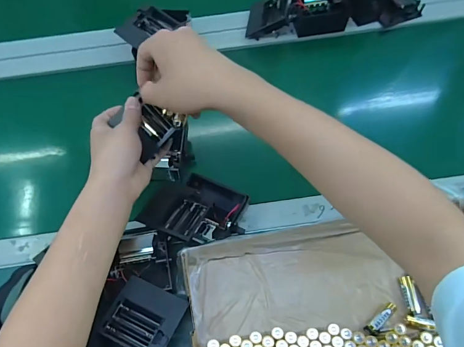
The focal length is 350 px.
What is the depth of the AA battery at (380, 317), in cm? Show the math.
Edges: (395, 305), (368, 334)
Actual size ≈ 5.0 cm
Size in the image = √((395 - 368)² + (334 - 305)²) = 40 px
Distance = focal length × actual size / size in the image = 350 × 5.0 / 40 = 43.8 cm
